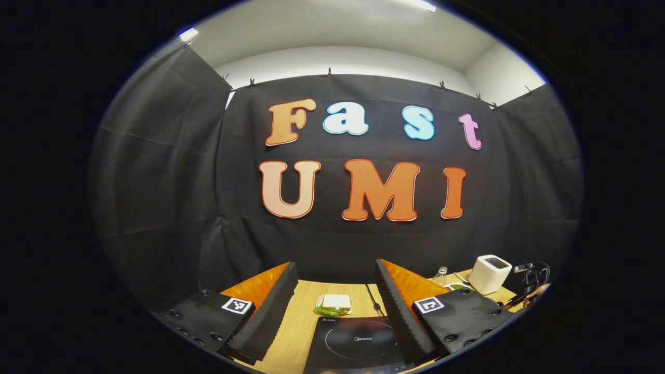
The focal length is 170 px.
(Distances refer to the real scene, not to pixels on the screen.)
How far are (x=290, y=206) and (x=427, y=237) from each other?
0.67 m

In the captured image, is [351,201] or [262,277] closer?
[262,277]

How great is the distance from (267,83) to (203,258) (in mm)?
1164

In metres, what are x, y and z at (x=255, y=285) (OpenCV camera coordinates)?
(-0.055, 0.080, 0.091)

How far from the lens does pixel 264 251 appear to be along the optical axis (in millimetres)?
759

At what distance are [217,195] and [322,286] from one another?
72.3 cm

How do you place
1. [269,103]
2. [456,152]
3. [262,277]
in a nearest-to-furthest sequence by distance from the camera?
[262,277], [456,152], [269,103]

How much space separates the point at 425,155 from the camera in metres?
0.67

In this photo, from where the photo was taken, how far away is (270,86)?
0.78m

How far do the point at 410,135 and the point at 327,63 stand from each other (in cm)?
129.2

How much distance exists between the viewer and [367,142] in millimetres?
704

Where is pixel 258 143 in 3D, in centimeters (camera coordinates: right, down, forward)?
(-37.7, -26.3, 77.1)

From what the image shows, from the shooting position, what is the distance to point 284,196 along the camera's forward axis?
2.441 feet

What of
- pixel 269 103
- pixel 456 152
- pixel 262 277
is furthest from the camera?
pixel 269 103

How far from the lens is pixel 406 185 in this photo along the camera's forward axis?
2.201 ft

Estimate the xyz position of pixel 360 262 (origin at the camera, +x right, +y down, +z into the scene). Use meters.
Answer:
(0.136, 0.402, 0.708)

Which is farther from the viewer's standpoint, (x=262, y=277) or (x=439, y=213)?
(x=439, y=213)

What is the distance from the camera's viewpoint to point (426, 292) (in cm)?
7.4

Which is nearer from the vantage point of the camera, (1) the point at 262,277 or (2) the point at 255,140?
(1) the point at 262,277

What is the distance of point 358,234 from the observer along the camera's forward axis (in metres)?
0.70

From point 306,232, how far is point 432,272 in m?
0.73

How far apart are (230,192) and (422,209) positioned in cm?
94.0

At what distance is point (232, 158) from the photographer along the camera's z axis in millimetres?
768
